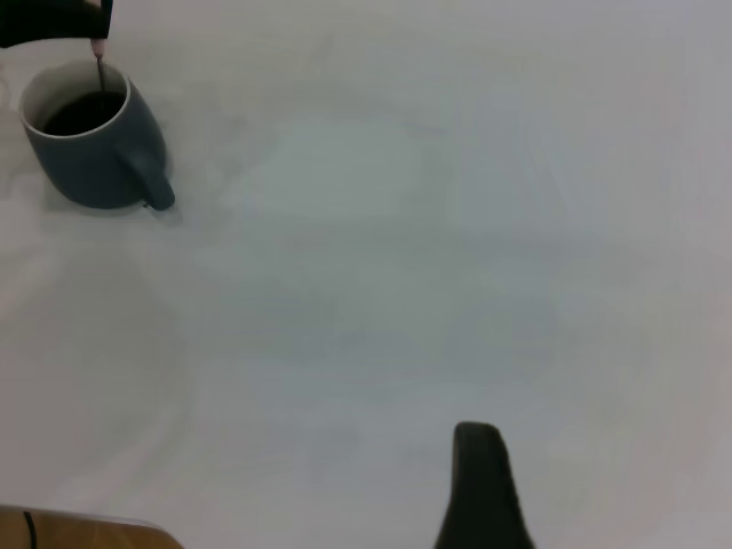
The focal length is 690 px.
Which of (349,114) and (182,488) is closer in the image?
(182,488)

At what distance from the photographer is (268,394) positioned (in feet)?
1.67

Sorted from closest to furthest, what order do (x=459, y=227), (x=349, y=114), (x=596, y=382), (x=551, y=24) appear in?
1. (x=596, y=382)
2. (x=459, y=227)
3. (x=349, y=114)
4. (x=551, y=24)

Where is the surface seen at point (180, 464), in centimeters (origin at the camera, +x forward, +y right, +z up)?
(48.2, -12.4, -12.7)

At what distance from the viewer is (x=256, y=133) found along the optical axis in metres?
0.63

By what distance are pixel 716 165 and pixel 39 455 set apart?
598 millimetres

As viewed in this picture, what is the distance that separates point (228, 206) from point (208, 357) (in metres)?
0.14

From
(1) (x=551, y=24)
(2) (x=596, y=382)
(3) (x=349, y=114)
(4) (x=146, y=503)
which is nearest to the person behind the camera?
(4) (x=146, y=503)

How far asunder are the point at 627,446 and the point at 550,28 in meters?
0.43

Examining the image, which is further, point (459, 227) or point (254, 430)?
point (459, 227)

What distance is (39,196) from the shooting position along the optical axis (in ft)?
1.94

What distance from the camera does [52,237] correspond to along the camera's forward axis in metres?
0.57

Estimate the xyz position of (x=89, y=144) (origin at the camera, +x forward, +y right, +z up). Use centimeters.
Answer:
(51.8, -19.9, 10.0)

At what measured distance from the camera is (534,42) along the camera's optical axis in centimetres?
69.6

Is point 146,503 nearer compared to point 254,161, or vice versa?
point 146,503

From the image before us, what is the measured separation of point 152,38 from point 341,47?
0.604ft

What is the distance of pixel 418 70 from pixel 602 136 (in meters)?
0.18

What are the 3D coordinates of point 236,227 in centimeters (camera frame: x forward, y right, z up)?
(57.9, -10.3, 4.5)

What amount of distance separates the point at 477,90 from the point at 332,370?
314mm

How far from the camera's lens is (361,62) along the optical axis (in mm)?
677

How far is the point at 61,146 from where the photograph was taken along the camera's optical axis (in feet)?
1.69

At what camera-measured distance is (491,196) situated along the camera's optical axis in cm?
60.1

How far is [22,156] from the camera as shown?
61.1 centimetres
